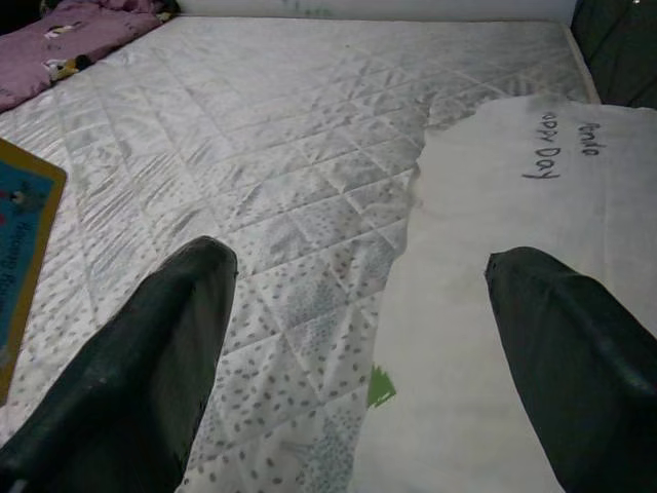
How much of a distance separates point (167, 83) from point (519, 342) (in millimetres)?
1131

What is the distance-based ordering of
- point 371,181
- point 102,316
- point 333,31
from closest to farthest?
1. point 102,316
2. point 371,181
3. point 333,31

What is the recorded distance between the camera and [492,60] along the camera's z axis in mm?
999

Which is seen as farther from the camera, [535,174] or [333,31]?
[333,31]

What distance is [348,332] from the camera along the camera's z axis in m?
0.486

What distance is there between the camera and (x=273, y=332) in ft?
1.611

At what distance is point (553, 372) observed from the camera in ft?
0.248

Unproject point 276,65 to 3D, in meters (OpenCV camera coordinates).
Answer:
(-0.136, -0.459, 1.078)

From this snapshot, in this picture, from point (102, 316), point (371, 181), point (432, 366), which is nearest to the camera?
point (432, 366)

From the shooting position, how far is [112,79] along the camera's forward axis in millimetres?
1094

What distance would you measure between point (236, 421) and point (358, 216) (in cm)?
33.4

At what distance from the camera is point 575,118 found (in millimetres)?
482

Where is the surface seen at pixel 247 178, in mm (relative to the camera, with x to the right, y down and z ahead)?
(-140, -111, 719)

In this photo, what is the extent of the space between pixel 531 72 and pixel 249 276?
2.628 feet

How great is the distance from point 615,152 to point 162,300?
18.79 inches

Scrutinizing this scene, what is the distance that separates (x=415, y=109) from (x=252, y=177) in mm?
374

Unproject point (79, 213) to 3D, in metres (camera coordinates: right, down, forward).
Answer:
(-0.409, -0.049, 0.684)

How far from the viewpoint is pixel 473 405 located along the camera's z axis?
28.4 centimetres

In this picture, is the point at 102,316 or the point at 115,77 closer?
the point at 102,316

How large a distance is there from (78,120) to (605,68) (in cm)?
110.8

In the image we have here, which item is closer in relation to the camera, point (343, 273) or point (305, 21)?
point (343, 273)

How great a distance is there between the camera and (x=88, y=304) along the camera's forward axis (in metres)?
0.539

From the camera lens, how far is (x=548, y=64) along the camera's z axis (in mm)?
958
